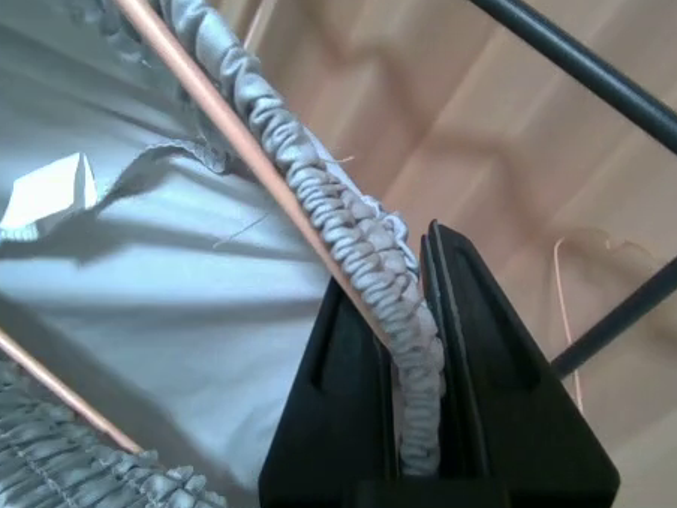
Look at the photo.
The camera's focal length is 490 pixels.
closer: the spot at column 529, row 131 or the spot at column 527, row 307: spot at column 529, row 131
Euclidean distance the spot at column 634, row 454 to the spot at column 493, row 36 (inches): 23
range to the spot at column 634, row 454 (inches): 25
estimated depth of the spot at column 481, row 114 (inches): 23
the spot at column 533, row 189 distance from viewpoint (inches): 23
